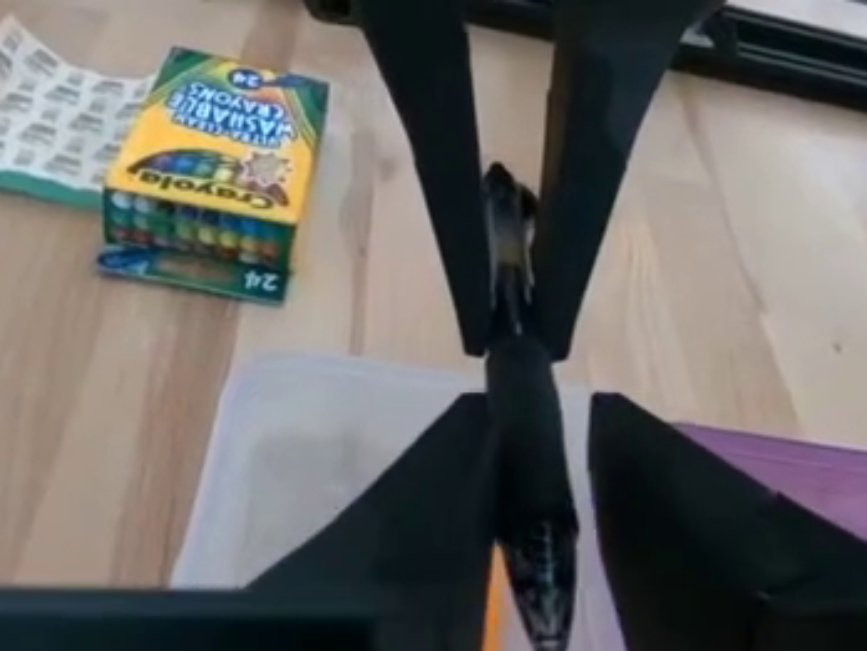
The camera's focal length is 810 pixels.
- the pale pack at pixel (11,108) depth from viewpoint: 32.8 centimetres.
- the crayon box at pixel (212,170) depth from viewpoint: 31.3 centimetres.
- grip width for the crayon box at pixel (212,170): 7.2 centimetres.
